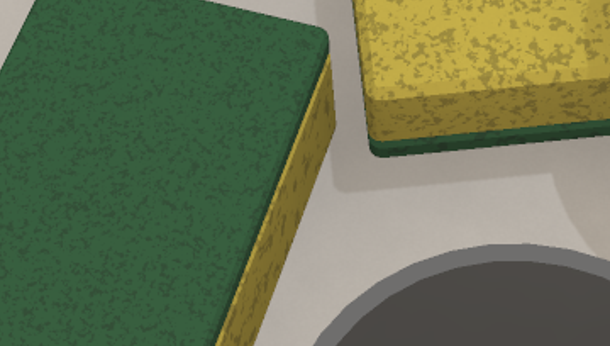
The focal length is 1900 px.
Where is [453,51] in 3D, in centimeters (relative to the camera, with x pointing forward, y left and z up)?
(41.1, -3.2, 2.6)

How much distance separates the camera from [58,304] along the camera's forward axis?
0.373 metres

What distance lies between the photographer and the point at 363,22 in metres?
0.417

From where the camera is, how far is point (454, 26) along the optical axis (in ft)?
1.359

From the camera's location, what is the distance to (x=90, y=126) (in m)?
0.394

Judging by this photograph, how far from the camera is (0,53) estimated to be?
0.450 m

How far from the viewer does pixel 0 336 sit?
14.55 inches

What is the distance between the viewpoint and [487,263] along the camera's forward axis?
0.290 m

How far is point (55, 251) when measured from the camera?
0.379m

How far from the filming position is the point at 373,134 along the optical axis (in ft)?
1.380
